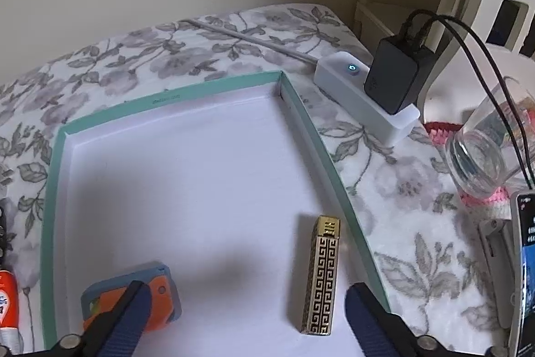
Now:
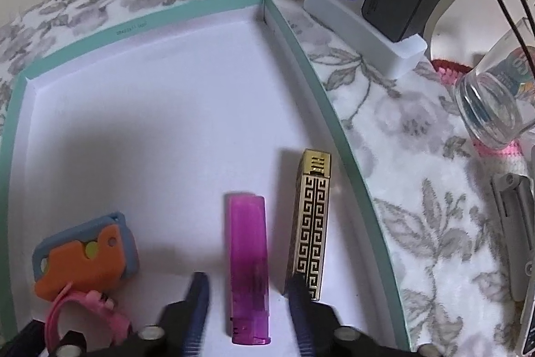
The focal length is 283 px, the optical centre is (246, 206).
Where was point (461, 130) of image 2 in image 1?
[449, 186]
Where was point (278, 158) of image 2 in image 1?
[296, 222]
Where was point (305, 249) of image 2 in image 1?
[319, 295]
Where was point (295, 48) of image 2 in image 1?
[307, 124]
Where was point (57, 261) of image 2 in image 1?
[106, 304]
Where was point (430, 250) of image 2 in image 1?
[422, 291]
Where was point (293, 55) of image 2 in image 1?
[306, 131]
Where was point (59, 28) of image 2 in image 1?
[91, 85]
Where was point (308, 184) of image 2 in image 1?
[322, 243]
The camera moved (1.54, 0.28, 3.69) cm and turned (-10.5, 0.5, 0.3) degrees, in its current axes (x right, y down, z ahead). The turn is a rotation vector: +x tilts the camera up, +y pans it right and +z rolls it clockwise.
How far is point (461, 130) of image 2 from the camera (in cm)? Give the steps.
Match in image 1: (449, 186)
Lens distortion: too large to triangulate
Depth ≈ 17.9 cm
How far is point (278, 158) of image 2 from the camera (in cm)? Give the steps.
Match in image 1: (296, 222)
Lens distortion: small
Corrected for the turn = (296, 222) rotated by (10.5, -0.5, -0.3) degrees = (294, 170)
Disparity in x = 294 − 278 = 16 px
Pixels from centre = 294 − 246 = 48 px
Depth = (focal length × move right − pixels from centre × move ahead) ÷ disparity = (283 × 1.54 − 48 × 3.69) ÷ 16 = (435.82 − 177.12) ÷ 16 = 258.7 ÷ 16 = 16.2 cm
